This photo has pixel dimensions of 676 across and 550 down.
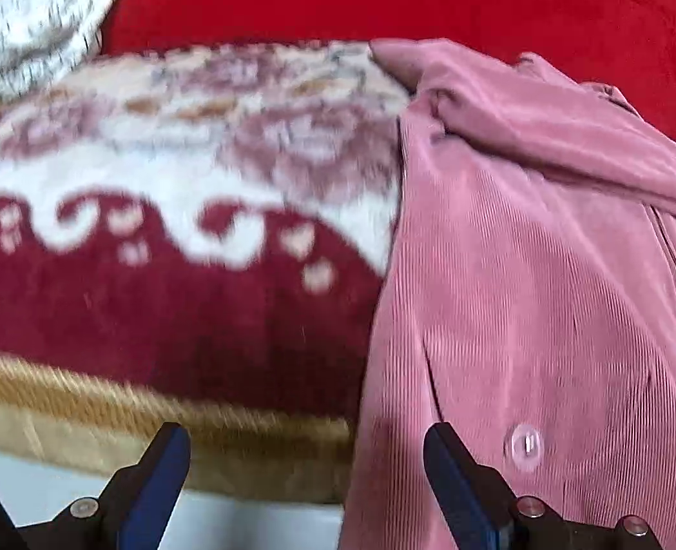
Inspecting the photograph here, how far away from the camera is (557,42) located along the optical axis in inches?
18.37

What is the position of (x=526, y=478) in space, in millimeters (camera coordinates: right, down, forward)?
(88, 88, 148)

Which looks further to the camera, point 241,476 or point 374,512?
point 241,476

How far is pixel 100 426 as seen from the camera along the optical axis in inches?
7.38

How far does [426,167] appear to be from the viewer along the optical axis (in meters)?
0.219

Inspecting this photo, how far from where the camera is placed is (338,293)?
0.188 meters

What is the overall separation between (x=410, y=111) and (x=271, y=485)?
0.261 m

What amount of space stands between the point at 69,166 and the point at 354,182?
0.206 metres

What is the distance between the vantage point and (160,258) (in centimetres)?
19.2

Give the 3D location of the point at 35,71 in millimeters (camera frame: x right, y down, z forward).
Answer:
(-399, -299, 370)

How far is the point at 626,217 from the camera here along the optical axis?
0.787 feet

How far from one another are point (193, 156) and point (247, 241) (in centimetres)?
8.7

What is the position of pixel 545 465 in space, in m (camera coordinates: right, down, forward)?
(0.098, 0.083, 0.148)

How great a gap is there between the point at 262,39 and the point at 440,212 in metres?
0.410

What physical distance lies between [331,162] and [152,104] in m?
0.190

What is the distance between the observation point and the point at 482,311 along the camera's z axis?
17.7 cm

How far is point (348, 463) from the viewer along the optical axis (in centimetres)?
19.2

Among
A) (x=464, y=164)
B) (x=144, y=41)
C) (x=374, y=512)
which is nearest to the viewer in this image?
(x=374, y=512)

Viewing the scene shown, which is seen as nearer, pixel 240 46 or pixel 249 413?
pixel 249 413

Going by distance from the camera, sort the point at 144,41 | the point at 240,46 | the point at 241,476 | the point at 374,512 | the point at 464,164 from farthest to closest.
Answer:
the point at 144,41 → the point at 240,46 → the point at 464,164 → the point at 241,476 → the point at 374,512

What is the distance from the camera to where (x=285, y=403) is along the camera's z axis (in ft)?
0.586

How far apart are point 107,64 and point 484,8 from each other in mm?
531

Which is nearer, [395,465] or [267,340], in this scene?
[395,465]
